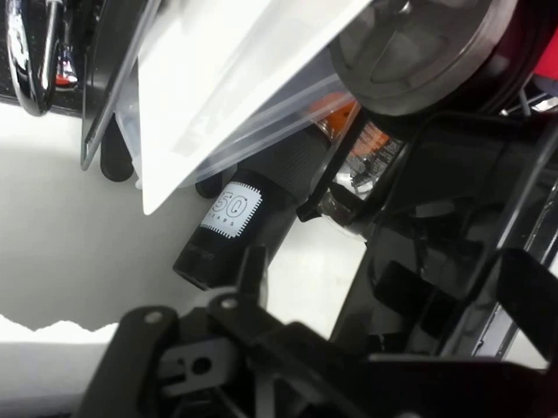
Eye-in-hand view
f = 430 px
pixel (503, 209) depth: 16.6 centimetres
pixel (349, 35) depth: 22.7 centimetres
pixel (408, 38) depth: 20.2 centimetres
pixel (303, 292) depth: 52.0 centimetres
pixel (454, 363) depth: 9.2 centimetres
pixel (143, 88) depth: 24.0 centimetres
